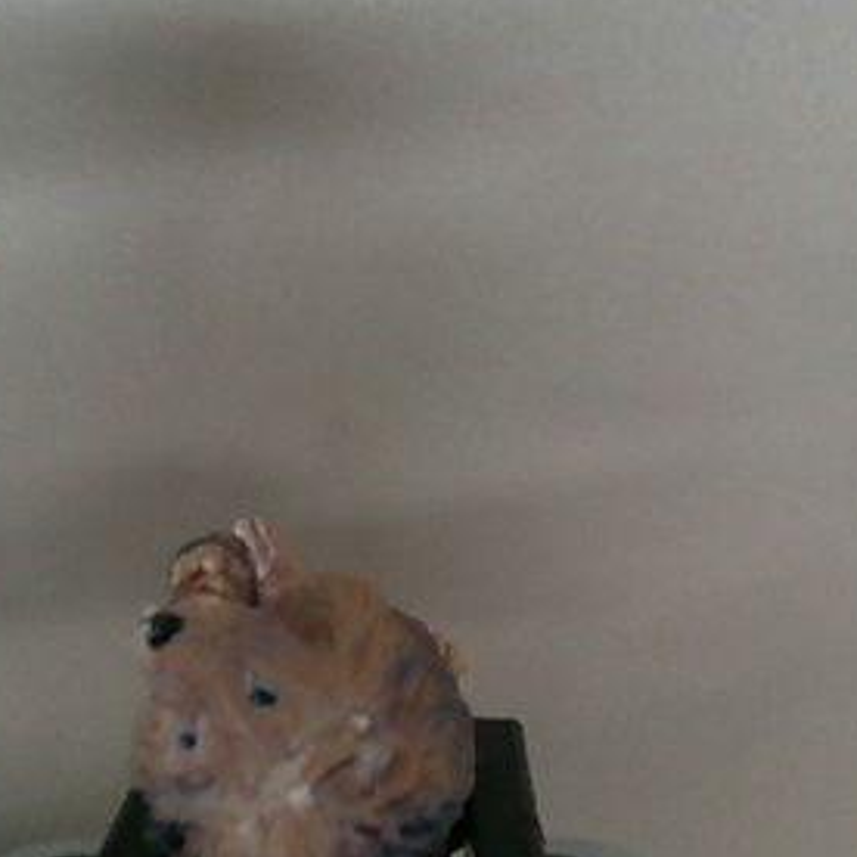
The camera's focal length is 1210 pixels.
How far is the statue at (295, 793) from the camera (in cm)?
12.1
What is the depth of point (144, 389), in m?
0.23
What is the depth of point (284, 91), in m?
0.21
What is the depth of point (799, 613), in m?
0.26
